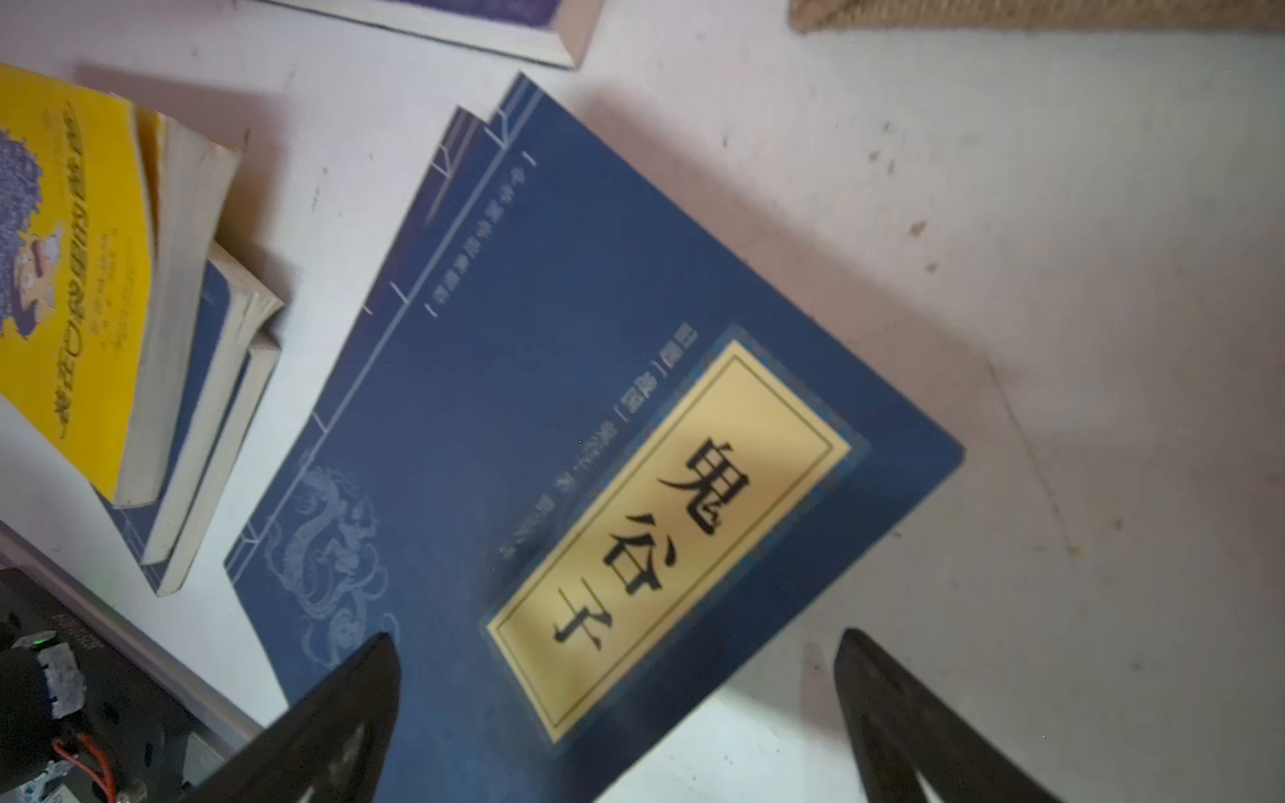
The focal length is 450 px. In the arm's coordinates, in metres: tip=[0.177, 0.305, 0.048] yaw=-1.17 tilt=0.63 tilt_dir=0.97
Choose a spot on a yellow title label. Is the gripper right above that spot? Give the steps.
Yellow title label: at (668, 535)
Spot straight below the gripper: (641, 633)
Gap right in the image ~ 0.007 m
Gap up in the image ~ 0.022 m
Image right, in the arm's axes = (cos(yaw), sin(yaw)) = (cos(-1.17), sin(-1.17)) = (0.390, -0.921)
Image up, in the arm's axes = (-sin(yaw), cos(yaw)) = (0.921, 0.390)
Move = gap right * image right + gap up * image up = 0.007 * (0.390, -0.921) + 0.022 * (0.921, 0.390) = (0.023, 0.002) m
Goal = tip + move = (0.177, 0.305) + (0.023, 0.002) = (0.200, 0.307) m
Distance to move = sqrt(0.023**2 + 0.002**2) = 0.023 m
Lined up (within 0.02 m)? 0.023 >= 0.02, so no
